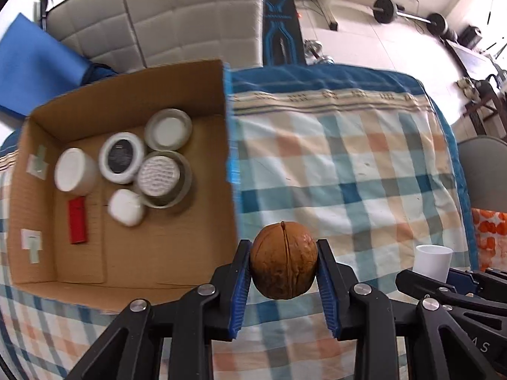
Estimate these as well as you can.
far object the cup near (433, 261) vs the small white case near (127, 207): The small white case.
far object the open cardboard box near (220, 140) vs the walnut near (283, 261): The open cardboard box.
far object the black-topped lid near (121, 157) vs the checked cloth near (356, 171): The checked cloth.
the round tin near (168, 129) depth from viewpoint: 26.1 centimeters.
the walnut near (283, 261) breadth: 3.1 centimeters.
